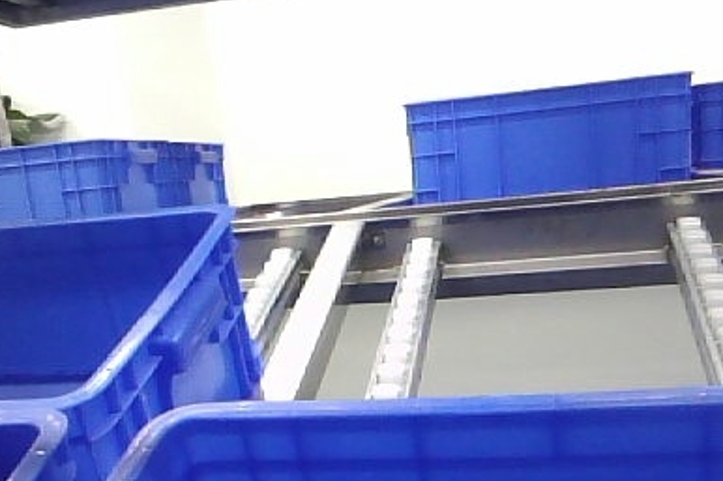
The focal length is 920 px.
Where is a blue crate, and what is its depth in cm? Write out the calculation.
Pixel: (605, 133)
Opposite edges: (412, 156), (689, 125)
Apparent span = sqrt((689 - 412)^2 + (156 - 125)^2) = 279 px
Real span ≈ 42.2 cm
Depth = focal length * real span / apparent span = 920 * 42.2 / 279 = 139.2 cm
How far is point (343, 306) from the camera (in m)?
1.029
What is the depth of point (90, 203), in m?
1.599
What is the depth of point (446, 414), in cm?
46.2
